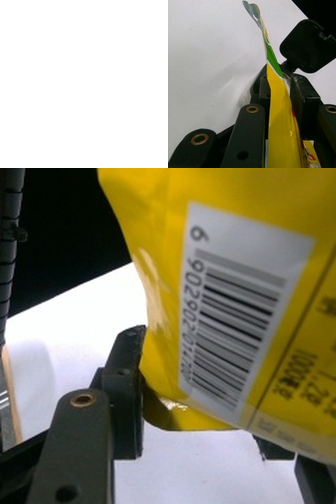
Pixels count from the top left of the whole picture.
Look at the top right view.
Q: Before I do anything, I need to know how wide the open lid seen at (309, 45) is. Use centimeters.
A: Just about 7.3 cm.
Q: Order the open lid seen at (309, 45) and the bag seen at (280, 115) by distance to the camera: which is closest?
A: The bag is in front.
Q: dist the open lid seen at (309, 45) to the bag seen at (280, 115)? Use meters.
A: I get 0.163 m.
